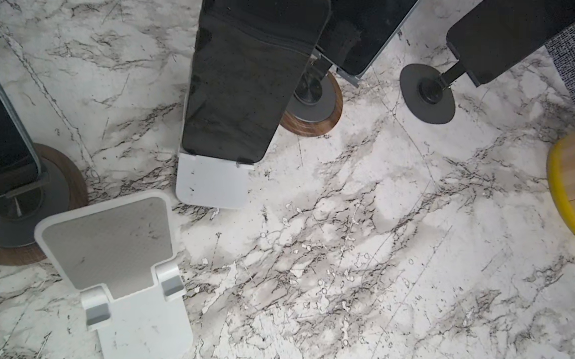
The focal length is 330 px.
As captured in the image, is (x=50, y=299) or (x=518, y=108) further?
(x=518, y=108)

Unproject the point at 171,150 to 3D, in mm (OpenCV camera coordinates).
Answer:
(-110, -25, 306)

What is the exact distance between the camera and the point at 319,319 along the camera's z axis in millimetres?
305

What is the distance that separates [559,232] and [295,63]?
43.7cm

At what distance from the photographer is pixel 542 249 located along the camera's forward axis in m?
0.441

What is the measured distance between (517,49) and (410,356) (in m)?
0.314

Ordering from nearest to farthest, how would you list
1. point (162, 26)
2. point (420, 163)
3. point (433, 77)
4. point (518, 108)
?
point (162, 26)
point (420, 163)
point (433, 77)
point (518, 108)

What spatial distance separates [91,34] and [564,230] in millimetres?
599

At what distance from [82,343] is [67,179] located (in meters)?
0.121

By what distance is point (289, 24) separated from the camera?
7.97 inches

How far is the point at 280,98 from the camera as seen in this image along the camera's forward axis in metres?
0.246

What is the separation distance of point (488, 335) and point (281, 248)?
0.802 ft

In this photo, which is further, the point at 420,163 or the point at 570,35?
the point at 570,35

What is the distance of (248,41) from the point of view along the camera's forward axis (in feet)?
0.679

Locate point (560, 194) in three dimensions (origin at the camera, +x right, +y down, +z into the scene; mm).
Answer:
(352, 20, 471)

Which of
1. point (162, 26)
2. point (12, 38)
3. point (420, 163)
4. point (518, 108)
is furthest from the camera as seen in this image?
point (518, 108)

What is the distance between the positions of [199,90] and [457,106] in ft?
1.211

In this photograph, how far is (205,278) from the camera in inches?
11.01

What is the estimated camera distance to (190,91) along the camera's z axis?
231 mm

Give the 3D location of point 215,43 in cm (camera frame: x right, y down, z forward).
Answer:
(-4.5, -7.7, 20.5)

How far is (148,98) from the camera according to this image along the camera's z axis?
314mm

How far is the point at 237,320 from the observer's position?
0.278m
